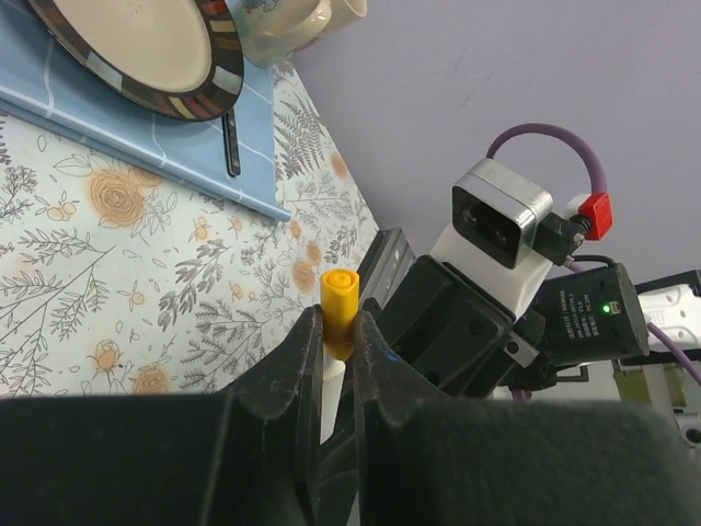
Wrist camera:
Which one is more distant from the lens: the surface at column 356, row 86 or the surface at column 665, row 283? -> the surface at column 356, row 86
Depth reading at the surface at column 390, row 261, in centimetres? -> approx. 69.6cm
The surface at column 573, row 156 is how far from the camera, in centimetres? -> approx. 58.3cm
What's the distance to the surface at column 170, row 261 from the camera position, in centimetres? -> approx. 34.4cm
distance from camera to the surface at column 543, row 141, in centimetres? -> approx. 58.6cm
